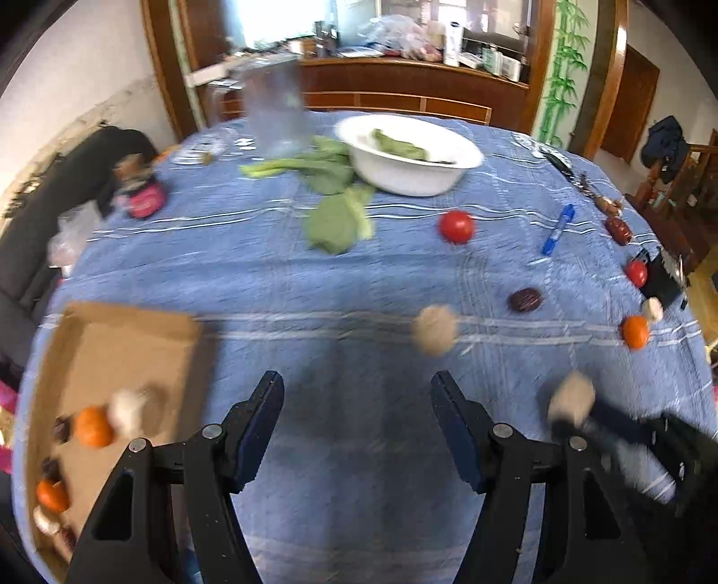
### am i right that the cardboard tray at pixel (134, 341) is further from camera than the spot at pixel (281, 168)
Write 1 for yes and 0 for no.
0

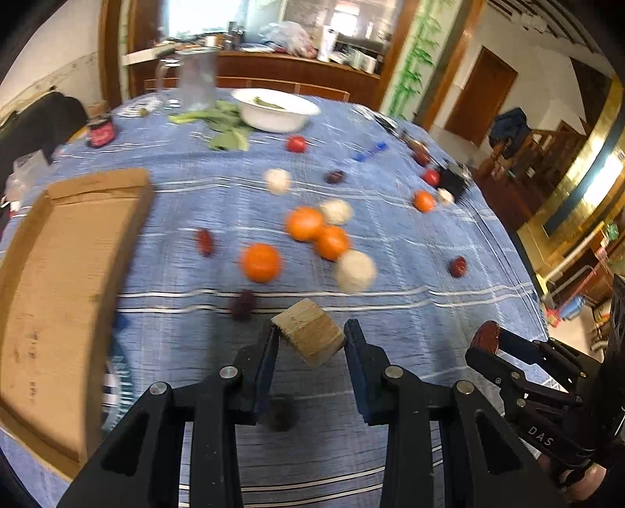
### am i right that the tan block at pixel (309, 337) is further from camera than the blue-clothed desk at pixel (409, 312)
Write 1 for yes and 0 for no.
0

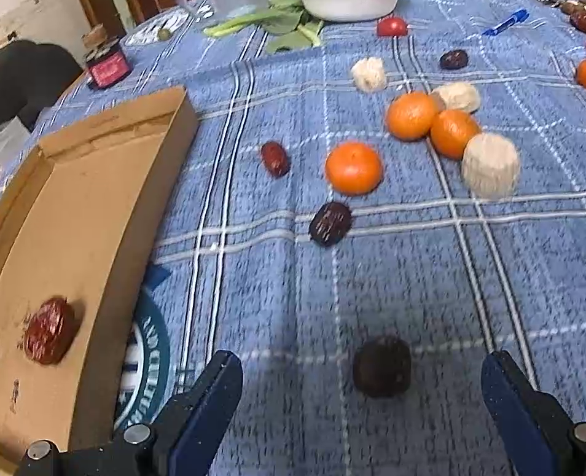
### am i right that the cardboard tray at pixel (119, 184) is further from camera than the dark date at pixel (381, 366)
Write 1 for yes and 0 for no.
1

